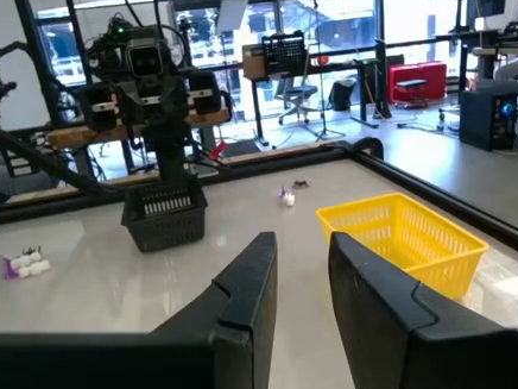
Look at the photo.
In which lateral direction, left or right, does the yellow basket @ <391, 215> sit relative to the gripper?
right
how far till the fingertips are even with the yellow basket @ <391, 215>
about 32.9 centimetres
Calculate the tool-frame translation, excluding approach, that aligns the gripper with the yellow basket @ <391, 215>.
right by 12.8 centimetres and down by 13.7 centimetres
